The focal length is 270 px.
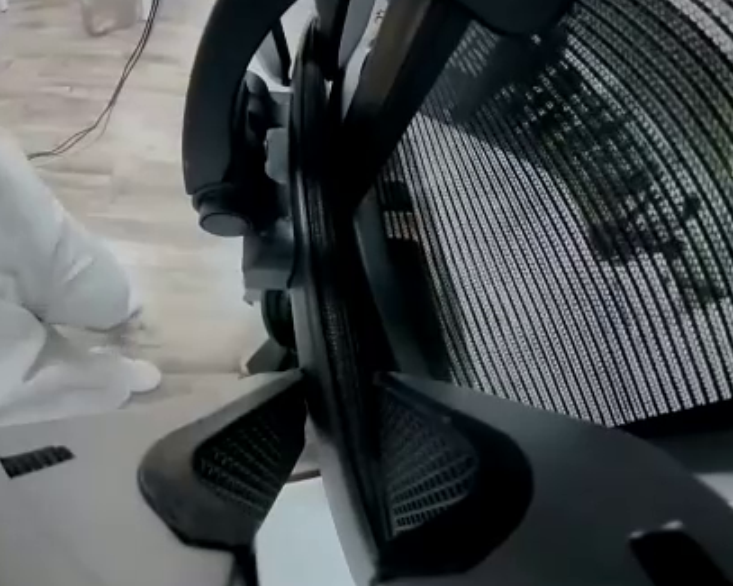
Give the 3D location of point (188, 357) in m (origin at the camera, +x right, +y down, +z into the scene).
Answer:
(-0.623, 0.256, 0.865)

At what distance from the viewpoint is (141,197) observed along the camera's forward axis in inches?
33.21

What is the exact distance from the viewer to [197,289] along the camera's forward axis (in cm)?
92.8

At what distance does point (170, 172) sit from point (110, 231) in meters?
0.37

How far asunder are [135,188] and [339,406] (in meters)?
1.26

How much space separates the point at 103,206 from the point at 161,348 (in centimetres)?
61.3

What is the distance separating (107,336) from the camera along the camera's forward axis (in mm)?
710

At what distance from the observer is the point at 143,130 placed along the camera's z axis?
0.87m

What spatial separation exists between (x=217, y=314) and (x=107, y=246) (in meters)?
0.50

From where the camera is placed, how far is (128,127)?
2.706 ft

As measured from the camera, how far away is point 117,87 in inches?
31.26

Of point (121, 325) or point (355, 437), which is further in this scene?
point (121, 325)

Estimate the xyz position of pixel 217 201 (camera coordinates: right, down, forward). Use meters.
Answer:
(-0.078, -0.046, 0.124)

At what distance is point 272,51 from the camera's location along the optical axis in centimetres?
13.0

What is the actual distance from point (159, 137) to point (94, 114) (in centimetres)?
38.1

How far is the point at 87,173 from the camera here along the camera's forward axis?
0.71 m

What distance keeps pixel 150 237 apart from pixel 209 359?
52.7 cm

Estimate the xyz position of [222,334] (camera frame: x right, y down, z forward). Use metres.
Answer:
(-0.535, 0.173, 0.956)

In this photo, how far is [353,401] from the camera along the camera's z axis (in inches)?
4.10
